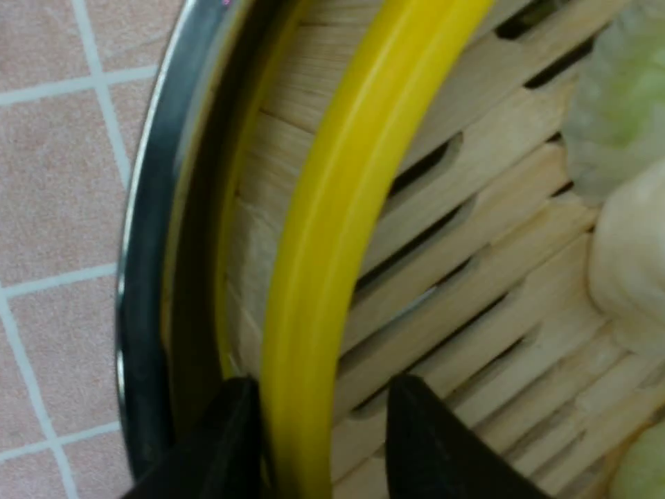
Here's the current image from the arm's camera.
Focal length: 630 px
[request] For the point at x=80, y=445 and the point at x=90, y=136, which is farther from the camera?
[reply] The point at x=80, y=445.
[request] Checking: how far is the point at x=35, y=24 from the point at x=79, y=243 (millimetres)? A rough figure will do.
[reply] 46 millimeters.
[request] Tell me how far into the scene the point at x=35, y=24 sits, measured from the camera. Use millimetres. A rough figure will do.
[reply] 118 millimeters.
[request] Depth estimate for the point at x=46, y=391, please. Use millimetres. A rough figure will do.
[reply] 148 millimeters.
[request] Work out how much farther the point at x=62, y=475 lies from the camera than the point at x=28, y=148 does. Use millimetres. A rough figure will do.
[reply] 35 millimeters.
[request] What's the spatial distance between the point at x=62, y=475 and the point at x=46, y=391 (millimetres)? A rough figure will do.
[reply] 27 millimeters.
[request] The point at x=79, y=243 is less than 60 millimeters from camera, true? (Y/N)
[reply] N.
